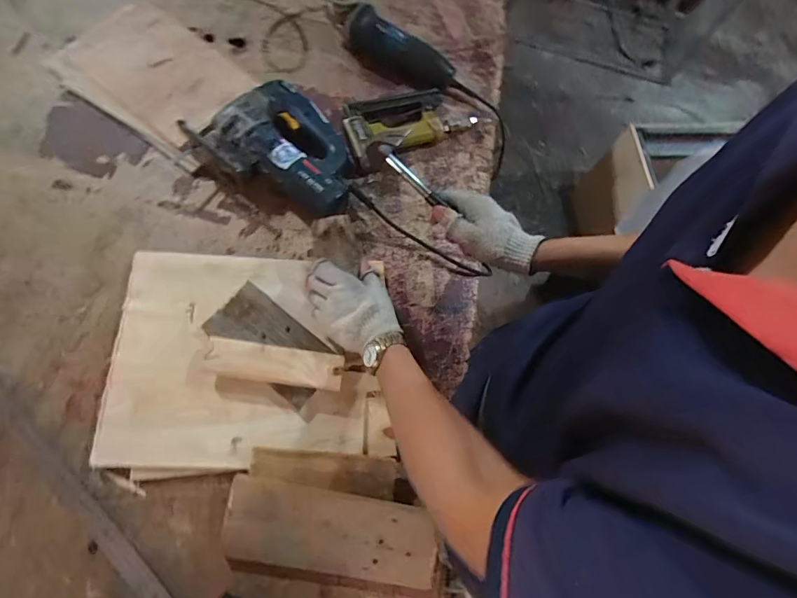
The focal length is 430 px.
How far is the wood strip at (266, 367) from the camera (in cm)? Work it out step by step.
Edges: (205, 355), (341, 375)
True span ≈ 18.3 cm
Span in the image = √((341 - 205)² + (375 - 355)²) = 137 px
Distance from the camera = focal length · true span / span in the image = 430 · 18.3 / 137 = 57.4 cm
